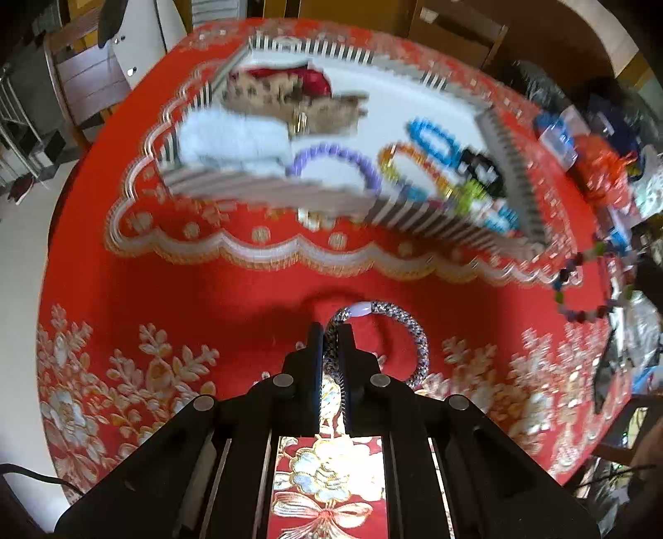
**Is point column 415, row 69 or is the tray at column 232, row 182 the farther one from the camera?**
Point column 415, row 69.

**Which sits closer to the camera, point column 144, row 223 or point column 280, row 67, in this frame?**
Point column 144, row 223.

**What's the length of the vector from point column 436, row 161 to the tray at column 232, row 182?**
0.188 meters.

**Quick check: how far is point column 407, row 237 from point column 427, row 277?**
0.033 meters.

